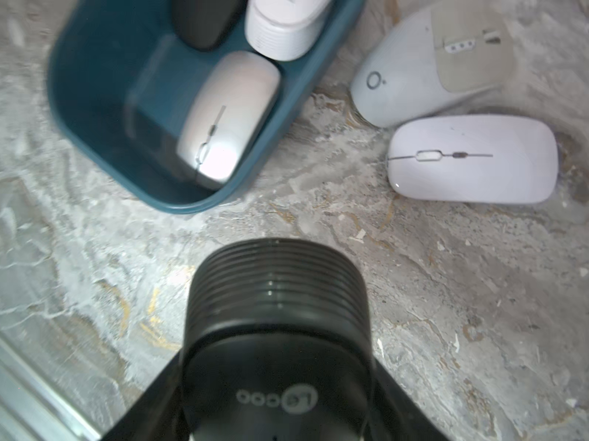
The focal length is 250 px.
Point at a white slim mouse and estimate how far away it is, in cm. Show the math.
Pixel: (471, 158)
Opposite edges: (471, 201), (475, 114)
Apparent size = sqrt((475 - 471)^2 + (201 - 114)^2) = 87 px
Actual size: about 5.8 cm
Distance = focal length * actual size / apparent size = 250 * 5.8 / 87 = 16.7 cm
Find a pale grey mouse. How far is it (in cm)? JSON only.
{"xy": [429, 65], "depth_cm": 16.6}
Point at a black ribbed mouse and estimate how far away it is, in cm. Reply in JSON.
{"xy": [207, 21], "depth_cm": 21.1}
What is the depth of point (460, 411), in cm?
18.6
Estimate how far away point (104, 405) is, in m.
0.23
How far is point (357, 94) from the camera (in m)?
0.20
